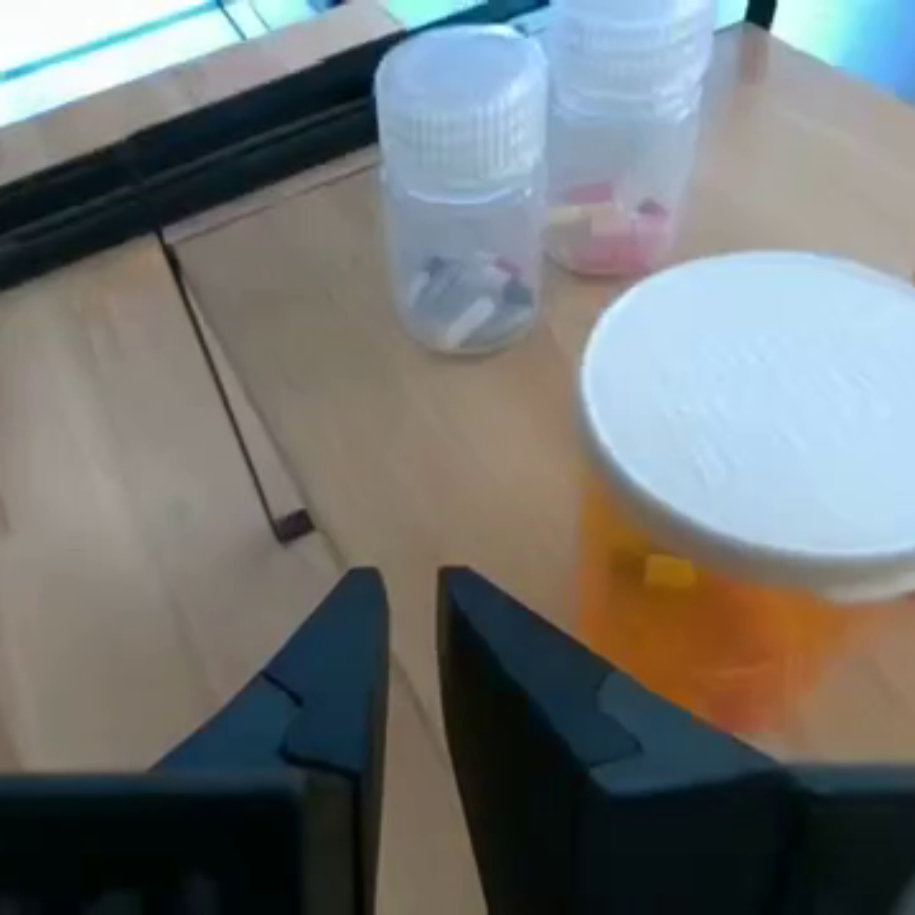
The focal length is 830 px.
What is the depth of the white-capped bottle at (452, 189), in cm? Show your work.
True size: about 3.1 cm
Edge pixels: (385, 189), (542, 189)
Apparent size = 542 - 385 = 157 px
Depth = focal length * true size / apparent size = 830 * 3.1 / 157 = 16.4 cm
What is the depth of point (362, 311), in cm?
20.2
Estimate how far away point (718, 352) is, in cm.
9.4
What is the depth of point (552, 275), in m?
0.20
